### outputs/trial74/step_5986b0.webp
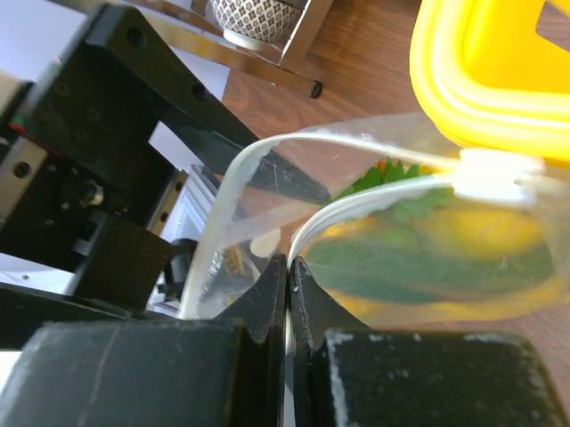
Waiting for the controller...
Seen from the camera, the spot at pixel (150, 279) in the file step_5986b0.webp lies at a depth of 0.183 m.
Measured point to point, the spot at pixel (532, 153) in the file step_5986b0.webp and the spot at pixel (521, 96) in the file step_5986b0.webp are 0.012 m apart.
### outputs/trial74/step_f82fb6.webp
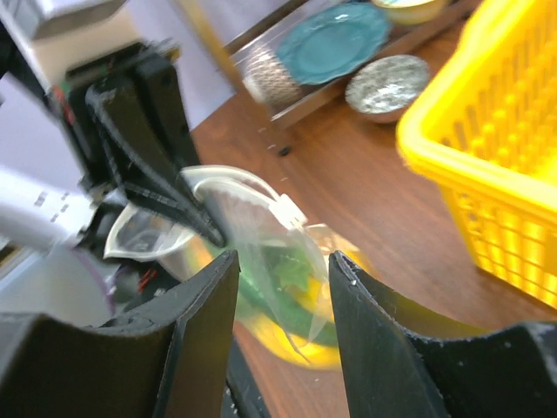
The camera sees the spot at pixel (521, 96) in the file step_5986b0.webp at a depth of 0.070 m.
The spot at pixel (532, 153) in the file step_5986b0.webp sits 0.071 m from the camera.
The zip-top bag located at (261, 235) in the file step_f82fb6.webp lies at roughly 0.207 m from the camera.
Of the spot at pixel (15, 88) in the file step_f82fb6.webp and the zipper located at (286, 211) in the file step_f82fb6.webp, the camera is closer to the zipper located at (286, 211) in the file step_f82fb6.webp.
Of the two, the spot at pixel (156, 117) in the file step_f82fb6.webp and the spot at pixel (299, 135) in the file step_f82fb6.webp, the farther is the spot at pixel (299, 135) in the file step_f82fb6.webp.
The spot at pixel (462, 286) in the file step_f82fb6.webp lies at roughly 0.379 m from the camera.
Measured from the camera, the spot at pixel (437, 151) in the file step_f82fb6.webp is 0.198 m away.
